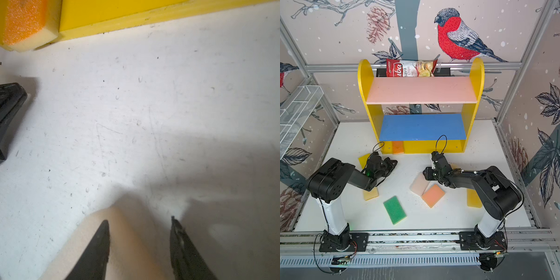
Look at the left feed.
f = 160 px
The surface at x=110, y=119 to the orange sponge at pixel x=26, y=21, how far?
Answer: 0.143 m
What's the spatial distance between the surface at x=45, y=33 and the surface at x=21, y=40?
Answer: 0.036 m
The surface at x=110, y=119 or the surface at x=18, y=223, farther from camera?
Answer: The surface at x=18, y=223
From where this photo was taken, how far away is the orange sponge at pixel x=26, y=21?
Answer: 0.166 m
How far into the scene is the surface at x=9, y=18, counting from the camera?
Answer: 0.182 m
